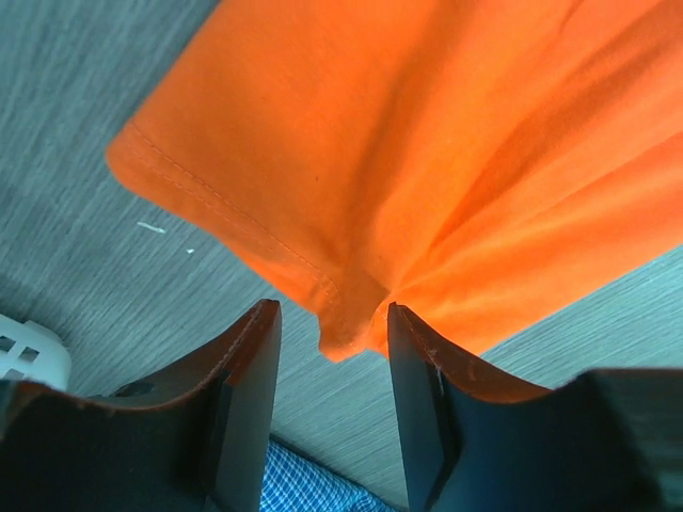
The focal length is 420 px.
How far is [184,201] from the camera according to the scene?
0.145 metres

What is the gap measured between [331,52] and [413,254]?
7.3cm

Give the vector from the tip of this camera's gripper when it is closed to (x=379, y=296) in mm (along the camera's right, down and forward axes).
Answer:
(17, -4, 9)

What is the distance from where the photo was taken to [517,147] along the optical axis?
0.138m

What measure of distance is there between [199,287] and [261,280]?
3.0cm

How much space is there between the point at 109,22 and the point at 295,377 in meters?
0.179

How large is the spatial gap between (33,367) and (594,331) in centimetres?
26.4

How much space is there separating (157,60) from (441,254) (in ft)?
0.383

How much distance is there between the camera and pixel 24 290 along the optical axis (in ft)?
0.626

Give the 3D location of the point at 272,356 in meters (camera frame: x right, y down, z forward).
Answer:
(-0.021, 0.030, 0.127)

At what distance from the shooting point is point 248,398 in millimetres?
93

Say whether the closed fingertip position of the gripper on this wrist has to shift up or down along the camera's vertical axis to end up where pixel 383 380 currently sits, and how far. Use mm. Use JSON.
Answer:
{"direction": "down", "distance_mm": 49}

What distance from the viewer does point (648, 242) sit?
158 millimetres

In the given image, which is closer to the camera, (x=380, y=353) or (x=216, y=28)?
(x=216, y=28)

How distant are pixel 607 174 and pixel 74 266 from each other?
0.214m

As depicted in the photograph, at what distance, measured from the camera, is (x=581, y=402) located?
3.7 cm

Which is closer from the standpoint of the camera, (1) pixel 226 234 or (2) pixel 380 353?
(1) pixel 226 234

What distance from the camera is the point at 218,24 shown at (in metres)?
0.119

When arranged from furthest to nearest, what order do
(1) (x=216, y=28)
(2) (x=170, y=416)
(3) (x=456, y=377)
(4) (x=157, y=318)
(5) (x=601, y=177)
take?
(4) (x=157, y=318) → (5) (x=601, y=177) → (1) (x=216, y=28) → (3) (x=456, y=377) → (2) (x=170, y=416)

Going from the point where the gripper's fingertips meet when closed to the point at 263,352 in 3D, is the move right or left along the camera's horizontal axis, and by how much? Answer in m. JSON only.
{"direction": "left", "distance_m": 0.017}

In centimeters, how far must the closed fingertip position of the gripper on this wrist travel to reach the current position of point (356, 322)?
1.8

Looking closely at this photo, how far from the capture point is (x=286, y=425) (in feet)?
0.854

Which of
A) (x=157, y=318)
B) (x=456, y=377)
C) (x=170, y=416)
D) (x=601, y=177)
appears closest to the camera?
(x=170, y=416)

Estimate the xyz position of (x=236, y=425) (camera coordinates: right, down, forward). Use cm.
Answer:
(-2.1, 3.3, 8.3)

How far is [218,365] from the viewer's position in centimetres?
8.7

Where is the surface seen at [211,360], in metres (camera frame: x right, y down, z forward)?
(-0.028, 0.022, 0.090)

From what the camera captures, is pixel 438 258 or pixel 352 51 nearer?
pixel 352 51
